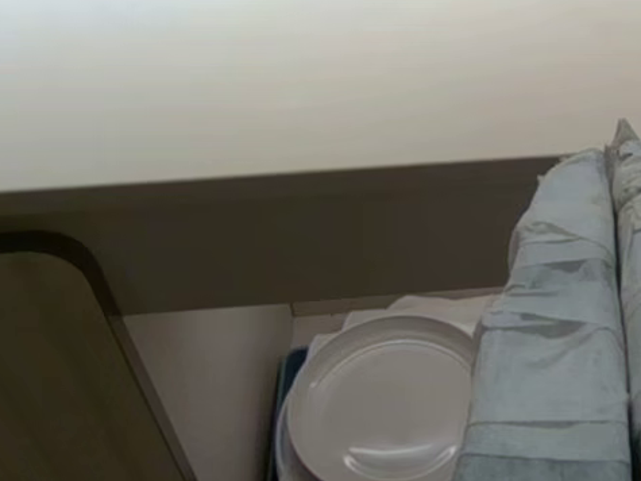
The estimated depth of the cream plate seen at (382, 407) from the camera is 0.819 m.
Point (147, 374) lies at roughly 0.569 m from the camera.
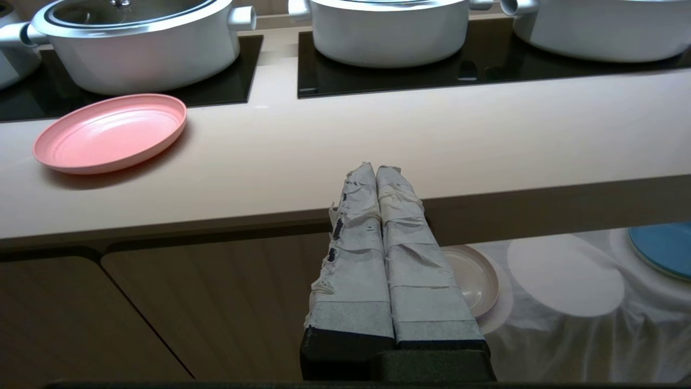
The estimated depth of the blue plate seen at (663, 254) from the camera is 0.809 m.
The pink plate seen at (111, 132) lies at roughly 0.519 m from the camera.
